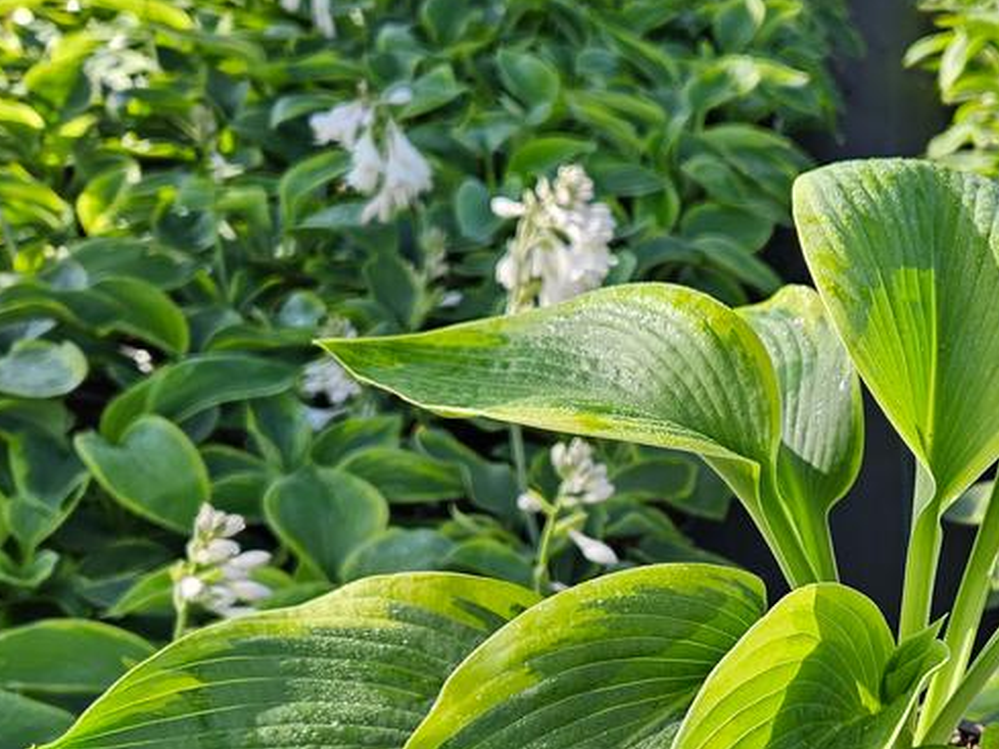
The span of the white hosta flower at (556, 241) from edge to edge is 9 cm.
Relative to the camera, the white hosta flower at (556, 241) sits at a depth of 171 cm.
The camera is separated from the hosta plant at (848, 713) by 85 cm.
